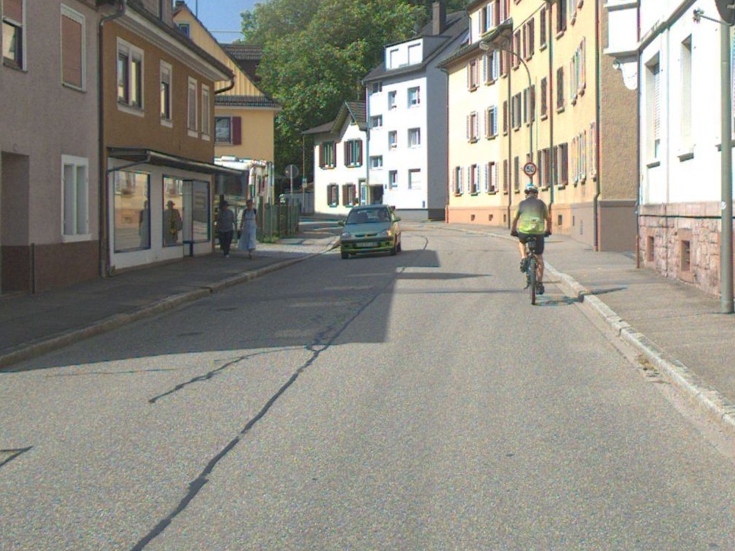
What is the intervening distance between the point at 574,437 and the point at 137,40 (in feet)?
70.0

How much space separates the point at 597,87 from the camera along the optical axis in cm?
3309

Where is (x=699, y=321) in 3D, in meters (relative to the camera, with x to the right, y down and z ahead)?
(3.84, 0.52, 13.53)

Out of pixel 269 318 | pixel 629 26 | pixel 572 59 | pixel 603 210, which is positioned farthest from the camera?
pixel 572 59

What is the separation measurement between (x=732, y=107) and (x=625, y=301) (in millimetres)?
3015

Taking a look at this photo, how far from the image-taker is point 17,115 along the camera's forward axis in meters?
19.5

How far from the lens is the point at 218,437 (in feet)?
26.4

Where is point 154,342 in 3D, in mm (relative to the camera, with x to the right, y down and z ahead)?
(-2527, 756, 14600)

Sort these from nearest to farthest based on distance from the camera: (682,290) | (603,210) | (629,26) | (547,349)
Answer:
(547,349), (682,290), (629,26), (603,210)

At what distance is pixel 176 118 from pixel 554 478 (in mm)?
25723

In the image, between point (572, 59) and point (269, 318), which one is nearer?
point (269, 318)

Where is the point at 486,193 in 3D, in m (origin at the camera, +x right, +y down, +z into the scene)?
(6.53, -4.28, 64.91)

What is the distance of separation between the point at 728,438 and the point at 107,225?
18.8 meters

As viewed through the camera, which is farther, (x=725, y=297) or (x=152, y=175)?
(x=152, y=175)

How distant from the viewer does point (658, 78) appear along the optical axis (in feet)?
76.5

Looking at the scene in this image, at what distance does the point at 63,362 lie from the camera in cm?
1338

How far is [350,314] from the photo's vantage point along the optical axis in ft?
53.8

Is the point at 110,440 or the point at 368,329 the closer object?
the point at 110,440

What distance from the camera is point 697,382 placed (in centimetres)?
959

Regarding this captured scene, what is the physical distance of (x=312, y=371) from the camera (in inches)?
437

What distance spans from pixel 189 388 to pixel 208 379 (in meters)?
0.62

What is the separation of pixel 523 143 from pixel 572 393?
152ft

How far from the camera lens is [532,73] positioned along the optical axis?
2061 inches
